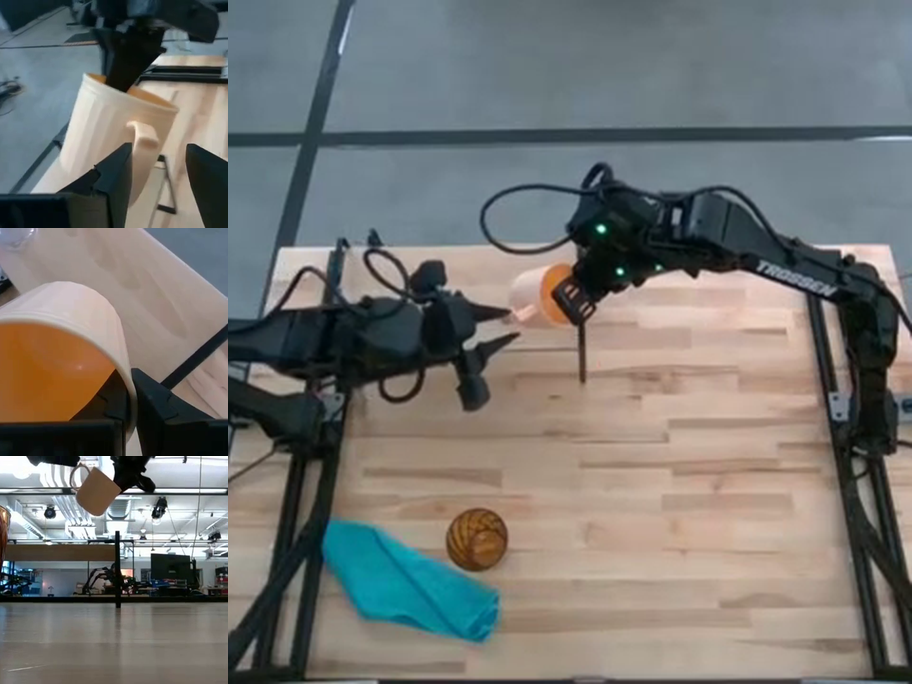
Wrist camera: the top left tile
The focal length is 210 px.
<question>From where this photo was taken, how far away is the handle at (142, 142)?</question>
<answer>approx. 14.4 centimeters</answer>
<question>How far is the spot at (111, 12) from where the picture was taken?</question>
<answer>approx. 19.6 centimeters</answer>
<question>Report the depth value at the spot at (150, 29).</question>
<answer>approx. 18.2 centimeters</answer>
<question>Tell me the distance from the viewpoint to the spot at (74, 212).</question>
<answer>approx. 3.7 centimeters</answer>
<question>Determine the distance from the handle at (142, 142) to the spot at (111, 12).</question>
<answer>approx. 13.0 centimeters</answer>
